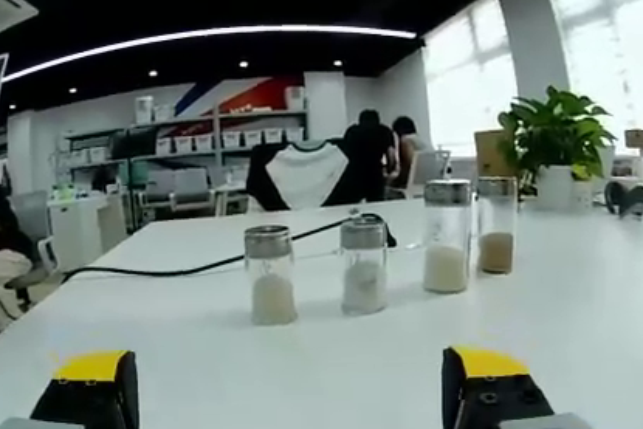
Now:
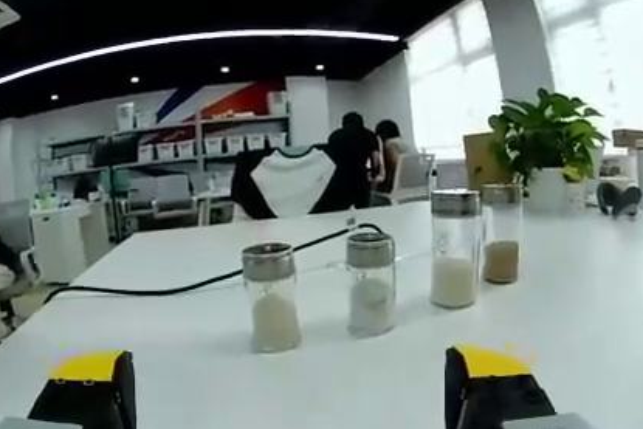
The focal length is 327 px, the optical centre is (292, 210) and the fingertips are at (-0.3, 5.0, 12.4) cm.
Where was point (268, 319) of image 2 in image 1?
[267, 296]
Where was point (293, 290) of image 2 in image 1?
[290, 269]
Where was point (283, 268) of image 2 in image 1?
[281, 247]
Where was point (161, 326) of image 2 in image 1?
[169, 304]
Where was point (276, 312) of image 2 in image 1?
[275, 289]
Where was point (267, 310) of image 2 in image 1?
[266, 288]
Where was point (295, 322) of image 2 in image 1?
[291, 299]
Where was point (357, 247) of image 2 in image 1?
[351, 229]
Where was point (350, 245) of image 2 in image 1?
[345, 228]
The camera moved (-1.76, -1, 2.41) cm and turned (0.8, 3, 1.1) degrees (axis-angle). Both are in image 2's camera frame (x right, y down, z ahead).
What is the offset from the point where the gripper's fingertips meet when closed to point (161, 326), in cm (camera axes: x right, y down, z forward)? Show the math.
In image 1: (169, 304)
Lens distortion: too large to triangulate
Depth by eye: about 32.0 cm
Right of the camera: about -14.2 cm
Down from the camera: about 12.6 cm
Offset = (right, down, depth) - fingertips = (-14.2, 12.6, 32.0) - (-0.3, 5.0, 12.4) = (-13.9, 7.6, 19.6) cm
Between the fingers? no
